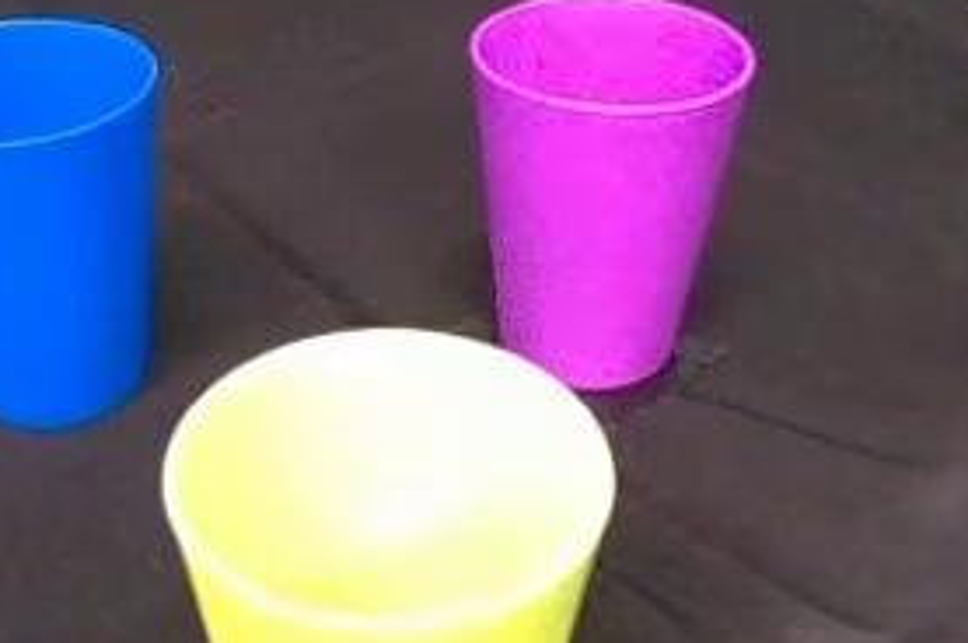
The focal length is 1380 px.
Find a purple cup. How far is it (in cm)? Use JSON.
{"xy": [623, 225], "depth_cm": 30.6}
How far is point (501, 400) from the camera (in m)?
0.22
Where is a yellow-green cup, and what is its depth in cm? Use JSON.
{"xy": [389, 494], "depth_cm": 22.7}
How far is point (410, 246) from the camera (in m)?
0.40
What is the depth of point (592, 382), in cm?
34.0
